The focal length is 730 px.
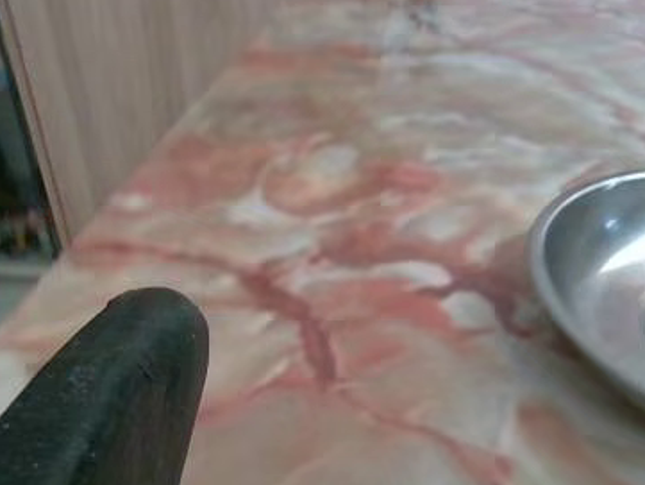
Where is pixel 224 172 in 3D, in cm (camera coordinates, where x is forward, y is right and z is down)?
(43.0, -5.5, -3.9)

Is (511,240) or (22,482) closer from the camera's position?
(22,482)

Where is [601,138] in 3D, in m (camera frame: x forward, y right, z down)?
(0.467, 0.181, -0.067)

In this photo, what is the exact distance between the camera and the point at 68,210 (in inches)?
53.51

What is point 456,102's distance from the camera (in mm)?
533

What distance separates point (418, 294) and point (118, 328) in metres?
0.232

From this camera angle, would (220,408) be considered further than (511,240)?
No

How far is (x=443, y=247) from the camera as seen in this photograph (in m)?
0.344

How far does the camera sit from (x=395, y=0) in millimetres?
840

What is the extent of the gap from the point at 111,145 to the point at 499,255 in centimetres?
104.6

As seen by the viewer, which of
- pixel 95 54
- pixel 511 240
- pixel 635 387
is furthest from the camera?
pixel 95 54

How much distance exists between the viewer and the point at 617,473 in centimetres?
21.8

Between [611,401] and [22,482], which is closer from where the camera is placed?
[22,482]

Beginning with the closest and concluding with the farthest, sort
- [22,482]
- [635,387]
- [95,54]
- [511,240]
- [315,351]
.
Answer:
1. [22,482]
2. [635,387]
3. [315,351]
4. [511,240]
5. [95,54]

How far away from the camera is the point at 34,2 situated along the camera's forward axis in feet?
3.798

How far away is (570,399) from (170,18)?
1021mm

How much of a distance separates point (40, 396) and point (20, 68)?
1.264 meters

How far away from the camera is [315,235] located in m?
0.359

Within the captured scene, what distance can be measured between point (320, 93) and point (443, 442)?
1.203 ft

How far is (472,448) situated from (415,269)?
0.369 feet

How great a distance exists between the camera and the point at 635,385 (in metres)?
0.218

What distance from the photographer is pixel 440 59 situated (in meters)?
0.636

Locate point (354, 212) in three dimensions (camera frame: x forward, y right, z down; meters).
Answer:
(0.382, 0.017, -0.015)
